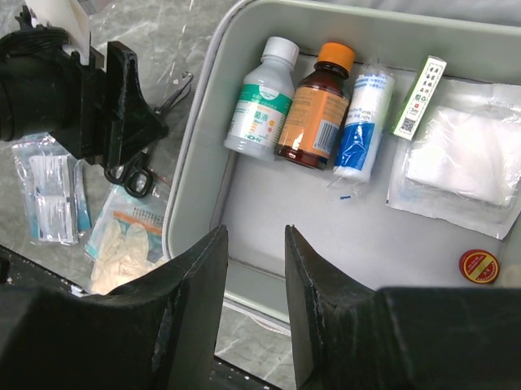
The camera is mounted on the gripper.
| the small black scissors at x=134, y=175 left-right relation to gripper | left |
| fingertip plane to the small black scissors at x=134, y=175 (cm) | 15 |
